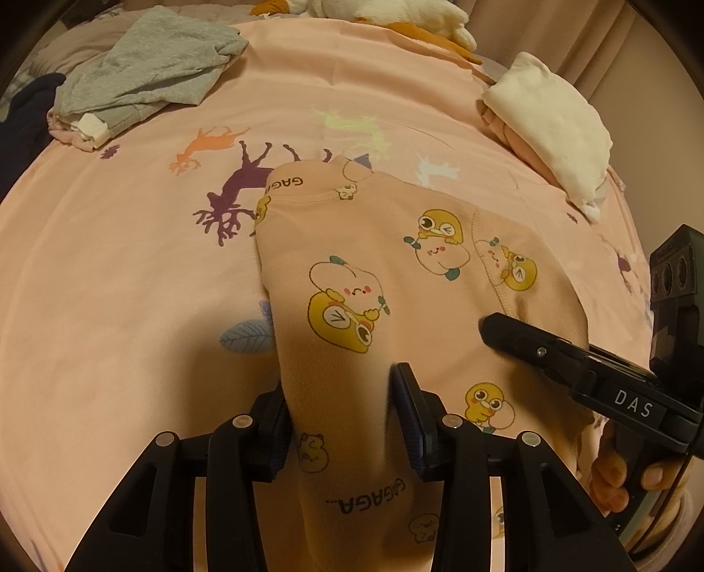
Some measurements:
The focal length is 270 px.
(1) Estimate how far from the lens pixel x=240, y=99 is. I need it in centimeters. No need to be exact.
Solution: About 24 centimeters
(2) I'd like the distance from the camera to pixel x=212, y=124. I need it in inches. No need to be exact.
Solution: About 8 inches
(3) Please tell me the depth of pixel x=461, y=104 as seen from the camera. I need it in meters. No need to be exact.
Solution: About 0.31 meters
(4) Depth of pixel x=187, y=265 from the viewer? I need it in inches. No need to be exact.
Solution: About 5 inches
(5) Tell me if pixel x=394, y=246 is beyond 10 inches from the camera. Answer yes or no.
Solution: No
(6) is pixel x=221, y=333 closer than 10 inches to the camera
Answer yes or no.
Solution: Yes
